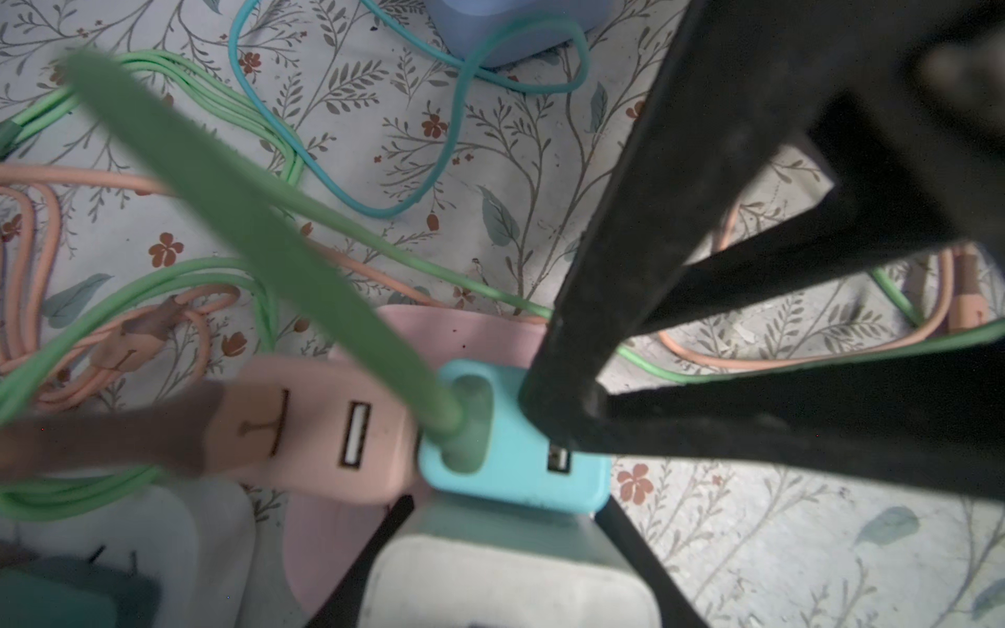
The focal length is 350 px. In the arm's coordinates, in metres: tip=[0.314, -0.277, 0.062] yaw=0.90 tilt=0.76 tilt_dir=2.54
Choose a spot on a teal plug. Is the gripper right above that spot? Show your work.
Teal plug: at (532, 474)
Spot straight below the gripper: (499, 517)
Offset right in the image ≈ 0.009 m
Offset up in the image ≈ 0.013 m
Image right, in the arm's axes = (cos(yaw), sin(yaw)) = (cos(0.90), sin(0.90)) = (0.622, 0.783)
Image up, in the arm's axes = (-sin(yaw), cos(yaw)) = (-0.783, 0.622)
Move = offset right · image right + offset up · image up = 0.009 · (0.622, 0.783) + 0.013 · (-0.783, 0.622) = (-0.005, 0.015) m
Target = tip + move = (0.314, -0.277) + (-0.005, 0.015) = (0.309, -0.262) m
Length of the move = √((-0.005)² + 0.015²) = 0.016 m
Lined up (within 0.02 m)? 0.016 < 0.02, so yes
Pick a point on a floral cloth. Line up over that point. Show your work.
Floral cloth: at (780, 546)
Spot straight below the gripper: (499, 517)
Offset right in the image ≈ 0.103 m
Offset up in the image ≈ -0.019 m
Image right, in the arm's axes = (cos(yaw), sin(yaw)) = (cos(0.90), sin(0.90)) = (0.622, 0.783)
Image up, in the arm's axes = (-sin(yaw), cos(yaw)) = (-0.783, 0.622)
Move = offset right · image right + offset up · image up = 0.103 · (0.622, 0.783) + (-0.019) · (-0.783, 0.622) = (0.079, 0.069) m
Target = tip + move = (0.314, -0.277) + (0.079, 0.069) = (0.393, -0.208) m
Length of the move = √(0.079² + 0.069²) = 0.105 m
Lined up already (within 0.02 m)? 0.105 ≥ 0.02, so no
